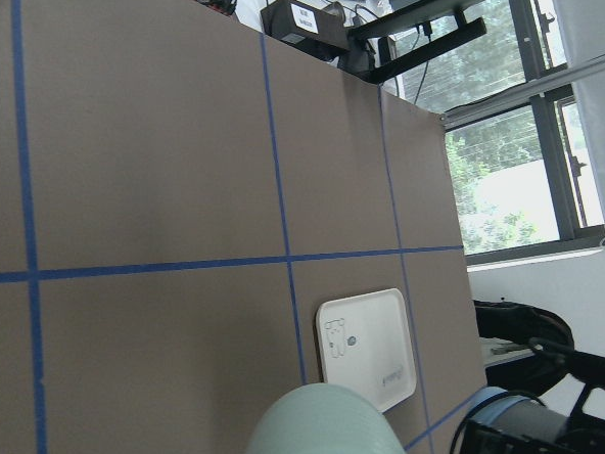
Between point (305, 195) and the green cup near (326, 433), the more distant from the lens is point (305, 195).
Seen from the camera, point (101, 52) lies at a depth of 58 centimeters.
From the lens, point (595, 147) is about 215 centimeters away.
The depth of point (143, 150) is 60 centimeters.
